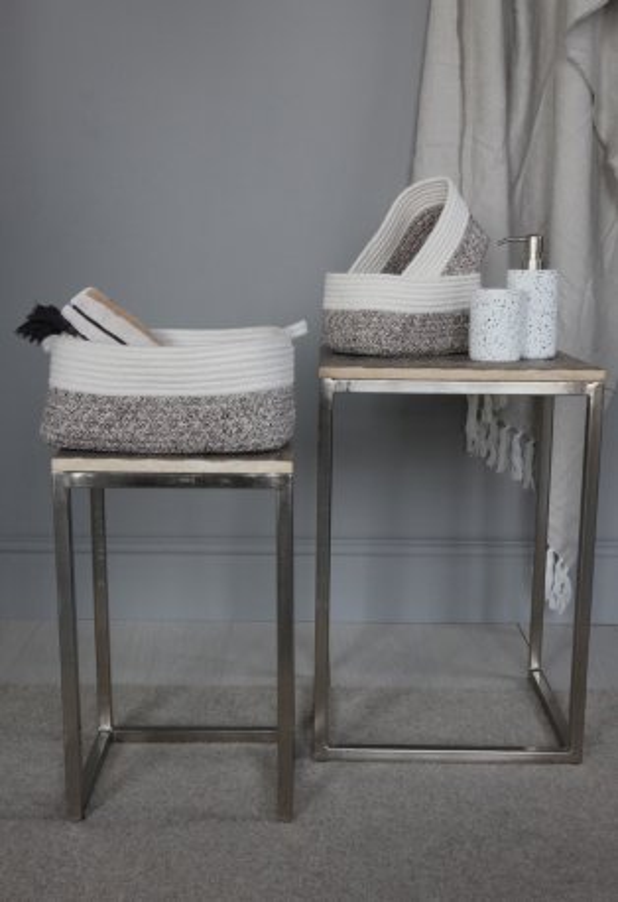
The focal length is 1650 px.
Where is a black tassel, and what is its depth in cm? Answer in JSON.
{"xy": [44, 323], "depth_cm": 212.6}
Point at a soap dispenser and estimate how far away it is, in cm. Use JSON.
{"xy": [536, 298], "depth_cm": 228.5}
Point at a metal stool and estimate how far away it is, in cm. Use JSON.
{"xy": [473, 383], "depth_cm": 220.0}
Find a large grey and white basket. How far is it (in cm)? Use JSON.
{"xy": [174, 392], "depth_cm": 206.5}
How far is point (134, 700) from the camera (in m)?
2.562
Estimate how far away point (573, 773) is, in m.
2.325
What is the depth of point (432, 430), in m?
2.870
